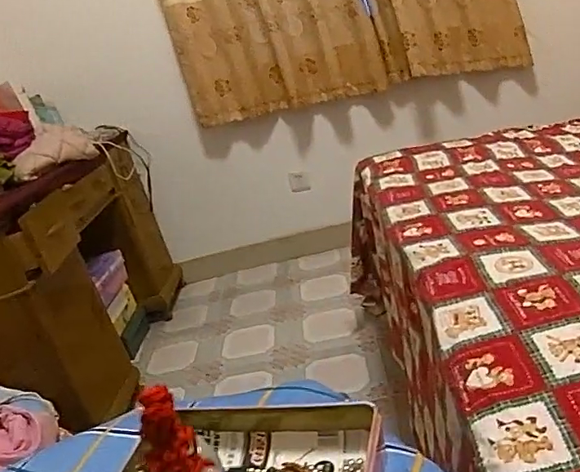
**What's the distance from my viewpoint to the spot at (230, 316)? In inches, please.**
~78.0 in

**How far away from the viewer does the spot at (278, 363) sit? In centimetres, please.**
~160.5 cm

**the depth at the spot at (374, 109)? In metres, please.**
~2.154 m

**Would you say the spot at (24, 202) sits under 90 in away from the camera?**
yes

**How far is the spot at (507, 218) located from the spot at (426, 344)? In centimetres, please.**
~25.6 cm

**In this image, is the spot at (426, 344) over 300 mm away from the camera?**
yes

